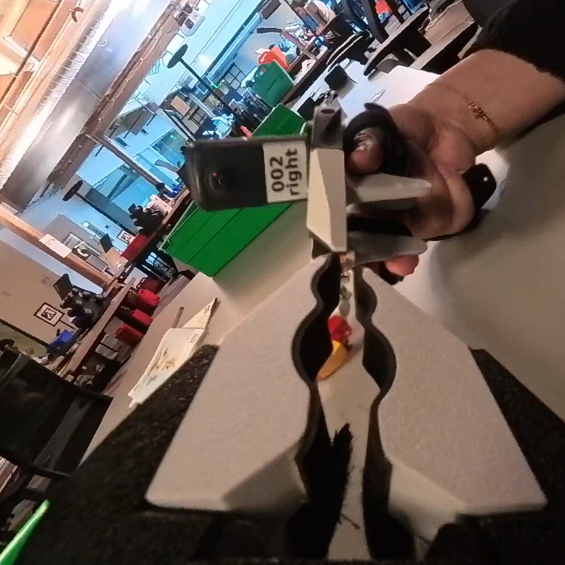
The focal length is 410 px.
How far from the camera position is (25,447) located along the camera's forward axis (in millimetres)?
1986

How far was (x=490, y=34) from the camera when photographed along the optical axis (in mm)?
268

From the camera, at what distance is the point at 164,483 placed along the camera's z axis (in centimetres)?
6.8

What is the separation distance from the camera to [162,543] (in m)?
0.06

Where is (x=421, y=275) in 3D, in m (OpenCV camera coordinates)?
(0.097, -0.004, 0.268)

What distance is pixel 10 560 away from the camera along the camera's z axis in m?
0.21

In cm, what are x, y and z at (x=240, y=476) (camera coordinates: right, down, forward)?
(-0.6, 3.2, 6.7)

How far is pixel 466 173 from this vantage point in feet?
0.80

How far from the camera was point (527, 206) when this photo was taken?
0.23 m

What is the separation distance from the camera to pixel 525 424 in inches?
2.71

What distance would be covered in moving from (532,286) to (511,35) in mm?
173

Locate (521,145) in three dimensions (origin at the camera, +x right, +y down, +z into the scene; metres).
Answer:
(0.170, -0.096, 0.273)

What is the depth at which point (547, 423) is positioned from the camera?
2.69 inches
